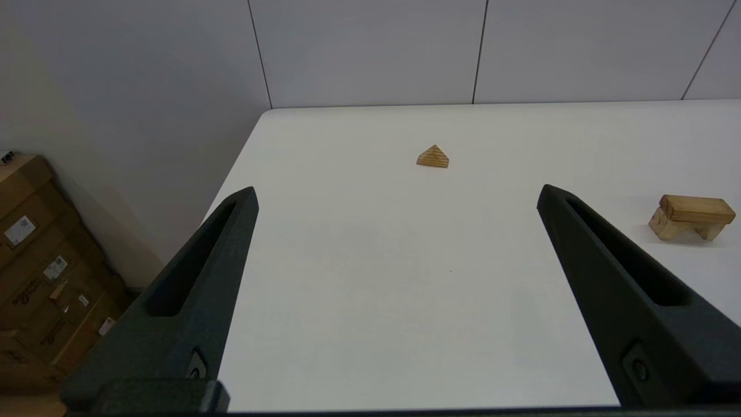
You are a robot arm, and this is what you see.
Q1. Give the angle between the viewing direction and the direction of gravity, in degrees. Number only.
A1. 50

